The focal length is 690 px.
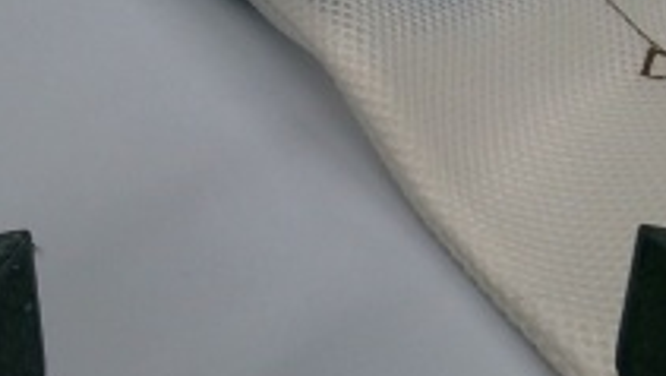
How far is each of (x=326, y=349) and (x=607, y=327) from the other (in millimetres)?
75

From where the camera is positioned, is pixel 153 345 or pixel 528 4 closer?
pixel 153 345

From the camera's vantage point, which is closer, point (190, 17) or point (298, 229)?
point (298, 229)

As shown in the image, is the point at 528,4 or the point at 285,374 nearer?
the point at 285,374

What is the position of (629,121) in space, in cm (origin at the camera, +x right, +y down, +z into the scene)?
(9.8, -2.2, 24.2)

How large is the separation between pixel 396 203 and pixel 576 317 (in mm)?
60

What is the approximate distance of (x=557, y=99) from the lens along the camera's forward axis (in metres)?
0.244

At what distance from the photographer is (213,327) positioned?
18.1cm

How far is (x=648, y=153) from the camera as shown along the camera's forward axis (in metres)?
0.232

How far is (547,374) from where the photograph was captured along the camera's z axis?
0.183 m

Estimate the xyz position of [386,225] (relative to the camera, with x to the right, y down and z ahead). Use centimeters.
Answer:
(1.6, 1.2, 20.9)

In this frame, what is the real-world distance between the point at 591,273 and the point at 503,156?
4.5 centimetres

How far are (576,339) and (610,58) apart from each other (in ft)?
0.396

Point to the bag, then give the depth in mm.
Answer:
(566, 80), 250 mm

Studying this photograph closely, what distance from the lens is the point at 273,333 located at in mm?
182

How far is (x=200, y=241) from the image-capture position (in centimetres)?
19.9

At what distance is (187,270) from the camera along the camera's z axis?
0.630ft

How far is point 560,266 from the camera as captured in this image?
0.201 m
